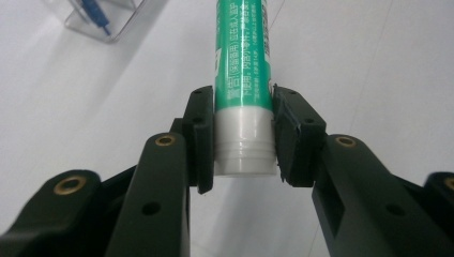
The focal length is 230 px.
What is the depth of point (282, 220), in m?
0.157
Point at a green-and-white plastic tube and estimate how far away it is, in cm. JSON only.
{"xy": [244, 153], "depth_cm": 8.3}
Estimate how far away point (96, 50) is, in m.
0.209
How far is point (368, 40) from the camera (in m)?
0.202
